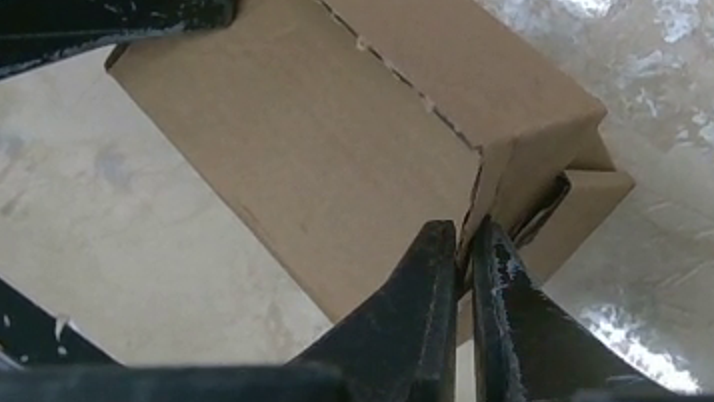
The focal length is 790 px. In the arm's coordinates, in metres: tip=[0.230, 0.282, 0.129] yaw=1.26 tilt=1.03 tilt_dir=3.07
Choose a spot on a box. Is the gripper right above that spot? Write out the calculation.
Box: at (365, 107)
Going straight down, the gripper lands at: (594, 235)
Gap right in the picture ≈ -0.028 m
Gap up in the picture ≈ 0.028 m
Picture right, in the arm's axes = (cos(yaw), sin(yaw)) = (cos(1.26), sin(1.26)) = (0.306, 0.952)
Picture up, in the arm's axes = (-sin(yaw), cos(yaw)) = (-0.952, 0.306)
Move = gap right × picture right + gap up × picture up = -0.028 × (0.306, 0.952) + 0.028 × (-0.952, 0.306) = (-0.035, -0.018) m
New position = tip + move = (0.230, 0.282) + (-0.035, -0.018) = (0.195, 0.264) m
Distance to move = √((-0.035)² + (-0.018)²) = 0.039 m
Lined up (within 0.02 m)? 0.039 ≥ 0.02, so no
